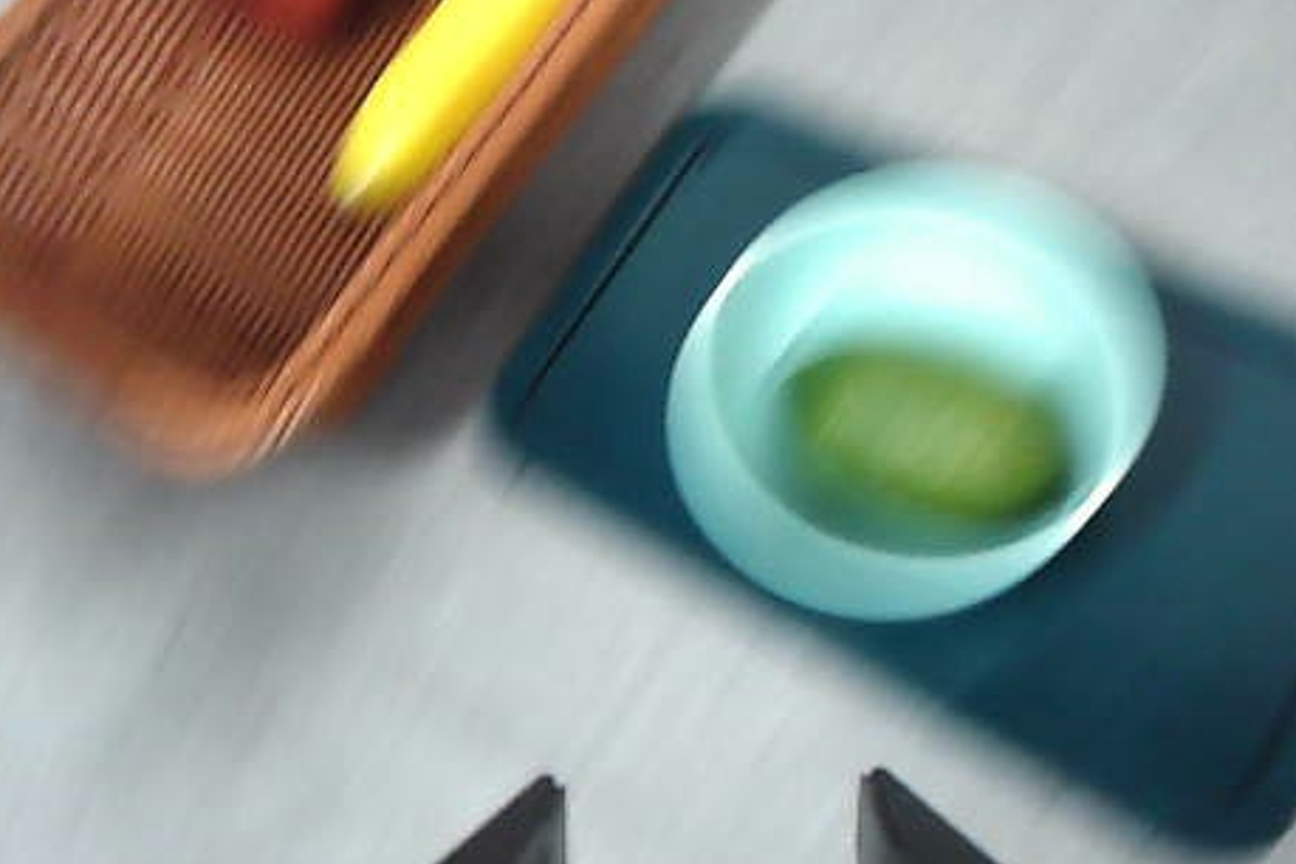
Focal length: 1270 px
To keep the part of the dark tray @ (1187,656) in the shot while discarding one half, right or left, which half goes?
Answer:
Left
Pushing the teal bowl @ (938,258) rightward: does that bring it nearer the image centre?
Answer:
No
